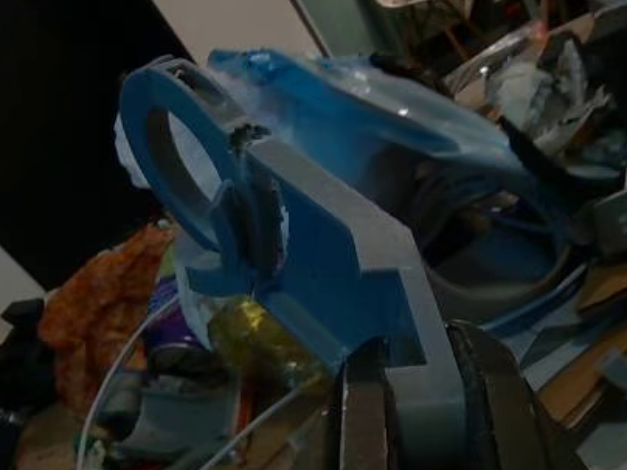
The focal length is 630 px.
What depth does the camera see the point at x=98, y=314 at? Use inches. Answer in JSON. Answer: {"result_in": 19.3}
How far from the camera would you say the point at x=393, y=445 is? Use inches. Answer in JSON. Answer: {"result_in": 2.9}
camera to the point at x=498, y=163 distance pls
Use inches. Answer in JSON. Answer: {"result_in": 10.2}
